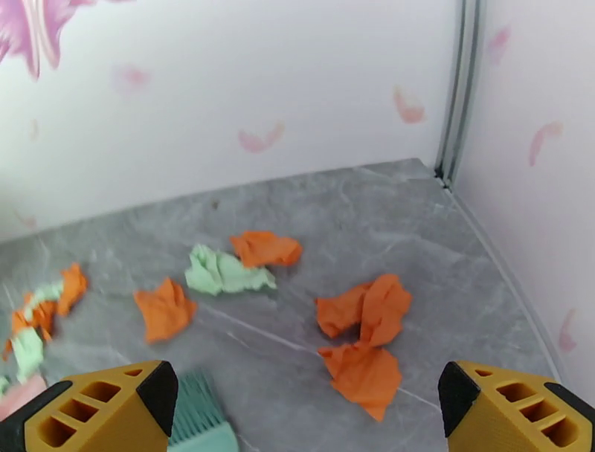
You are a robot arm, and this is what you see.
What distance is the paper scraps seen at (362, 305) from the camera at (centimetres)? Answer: It's about 29.3 centimetres away.
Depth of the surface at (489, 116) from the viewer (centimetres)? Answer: Close to 36.8 centimetres.
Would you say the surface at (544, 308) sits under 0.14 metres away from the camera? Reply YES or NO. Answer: NO
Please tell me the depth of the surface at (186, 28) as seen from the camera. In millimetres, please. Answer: Estimated at 299 millimetres.
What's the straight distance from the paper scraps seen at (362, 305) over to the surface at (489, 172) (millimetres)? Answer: Best guess: 291 millimetres.
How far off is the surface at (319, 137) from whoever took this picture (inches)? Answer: About 17.5 inches.
